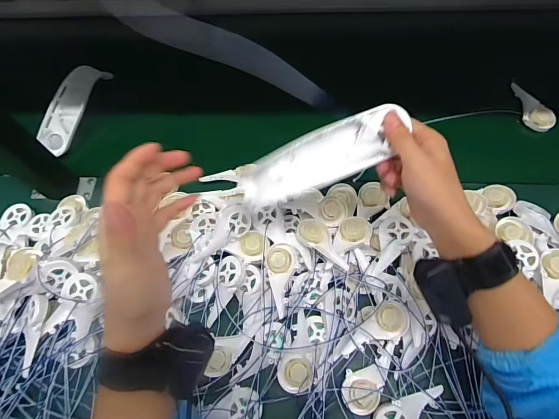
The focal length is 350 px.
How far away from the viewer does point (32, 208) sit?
0.548 meters

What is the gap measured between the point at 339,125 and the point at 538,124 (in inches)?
17.19

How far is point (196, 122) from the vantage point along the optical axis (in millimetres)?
905

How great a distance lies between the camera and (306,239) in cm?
46.3

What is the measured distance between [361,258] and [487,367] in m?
0.179

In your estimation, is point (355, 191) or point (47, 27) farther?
point (47, 27)

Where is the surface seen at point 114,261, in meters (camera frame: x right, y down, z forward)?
(-0.112, 0.035, 0.238)

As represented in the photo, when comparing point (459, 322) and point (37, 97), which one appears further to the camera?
point (37, 97)

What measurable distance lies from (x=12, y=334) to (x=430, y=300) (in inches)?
19.68

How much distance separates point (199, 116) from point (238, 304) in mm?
595

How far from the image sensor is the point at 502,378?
1.091 feet

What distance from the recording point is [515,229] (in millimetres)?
466

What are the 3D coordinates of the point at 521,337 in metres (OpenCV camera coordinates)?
(0.225, 0.119, 0.326)

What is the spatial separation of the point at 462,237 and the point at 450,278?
0.039m

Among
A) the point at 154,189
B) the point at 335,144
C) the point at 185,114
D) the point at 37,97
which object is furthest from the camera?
the point at 185,114

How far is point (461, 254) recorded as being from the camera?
0.333m

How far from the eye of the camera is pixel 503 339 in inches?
13.19

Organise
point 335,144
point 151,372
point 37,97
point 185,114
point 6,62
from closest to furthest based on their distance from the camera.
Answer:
point 151,372 → point 335,144 → point 6,62 → point 37,97 → point 185,114

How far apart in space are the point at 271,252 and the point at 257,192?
10.5 centimetres

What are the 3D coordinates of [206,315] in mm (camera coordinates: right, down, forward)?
(-95, 139, 461)

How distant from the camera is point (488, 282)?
0.326 m

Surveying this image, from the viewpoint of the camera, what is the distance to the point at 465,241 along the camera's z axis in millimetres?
327

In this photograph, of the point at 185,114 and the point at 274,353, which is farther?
the point at 185,114
